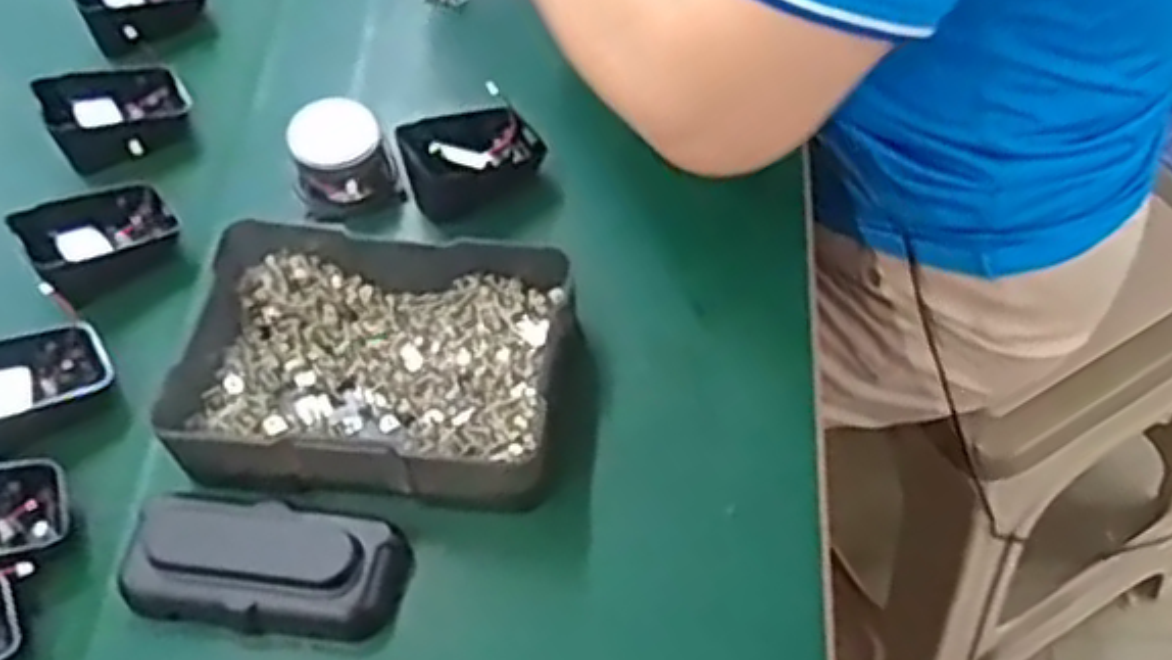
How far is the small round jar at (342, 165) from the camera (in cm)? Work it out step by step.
Edges: (324, 97), (359, 215)
Physical size ≈ 6.1 cm
Apparent size = √((359 − 324)² + (215 − 97)²) = 123 px
Focal length ≈ 1190 px
Depth = focal length × physical size ÷ apparent size = 1190 × 6.1 ÷ 123 = 59.0 cm
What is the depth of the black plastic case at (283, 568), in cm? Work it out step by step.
Edges: (128, 546), (405, 587)
Physical size ≈ 11.4 cm
Apparent size = √((405 − 128)² + (587 − 546)²) = 280 px
Depth = focal length × physical size ÷ apparent size = 1190 × 11.4 ÷ 280 = 48.5 cm
